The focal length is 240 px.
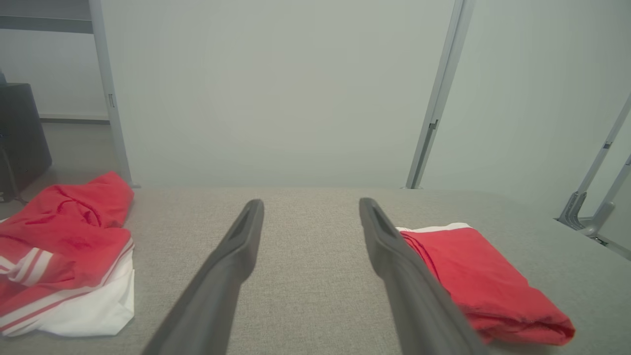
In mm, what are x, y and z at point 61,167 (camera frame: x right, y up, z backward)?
(-1531, 115, -1406)

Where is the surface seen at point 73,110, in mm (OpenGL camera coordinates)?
(-2406, 769, -2320)

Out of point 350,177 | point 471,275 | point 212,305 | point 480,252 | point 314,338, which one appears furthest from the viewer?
point 350,177

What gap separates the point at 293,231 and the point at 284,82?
51.4 centimetres

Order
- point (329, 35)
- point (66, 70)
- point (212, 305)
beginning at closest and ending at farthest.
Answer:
point (212, 305) < point (329, 35) < point (66, 70)

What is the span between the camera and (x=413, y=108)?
0.813 meters

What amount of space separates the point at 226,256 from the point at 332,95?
29.29 inches

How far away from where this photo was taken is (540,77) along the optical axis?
33.09 inches

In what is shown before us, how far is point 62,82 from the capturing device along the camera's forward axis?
2206mm

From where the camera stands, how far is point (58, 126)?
7.013 feet

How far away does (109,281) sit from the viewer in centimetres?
23.5

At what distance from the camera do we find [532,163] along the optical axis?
101.1 centimetres

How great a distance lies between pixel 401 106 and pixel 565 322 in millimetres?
707

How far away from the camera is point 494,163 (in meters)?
0.976

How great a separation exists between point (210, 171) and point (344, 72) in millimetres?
521

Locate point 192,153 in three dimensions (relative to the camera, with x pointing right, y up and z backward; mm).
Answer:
(-376, 105, -745)

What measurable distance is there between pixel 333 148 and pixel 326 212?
43.5 cm

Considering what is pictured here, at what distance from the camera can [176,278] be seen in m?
0.262

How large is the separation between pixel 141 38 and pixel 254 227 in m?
0.770

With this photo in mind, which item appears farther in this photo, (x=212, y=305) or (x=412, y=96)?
(x=412, y=96)

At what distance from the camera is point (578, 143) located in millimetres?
1012

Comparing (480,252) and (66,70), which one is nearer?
(480,252)

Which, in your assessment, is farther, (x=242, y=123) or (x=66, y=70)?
(x=66, y=70)
